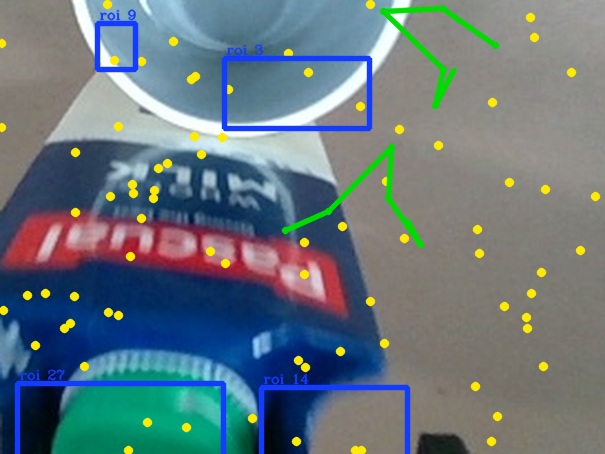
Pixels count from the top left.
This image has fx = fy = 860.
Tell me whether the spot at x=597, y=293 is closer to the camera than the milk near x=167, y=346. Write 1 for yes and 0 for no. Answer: 0
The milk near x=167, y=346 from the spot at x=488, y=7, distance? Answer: Approximately 8.2 inches.
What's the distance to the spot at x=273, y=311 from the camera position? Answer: Looks like 5.5 inches.
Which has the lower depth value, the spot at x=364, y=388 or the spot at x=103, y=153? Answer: Closer: the spot at x=103, y=153
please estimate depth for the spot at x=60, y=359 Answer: 5.3 inches or so.
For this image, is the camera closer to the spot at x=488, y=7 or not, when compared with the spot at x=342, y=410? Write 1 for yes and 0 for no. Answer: 1
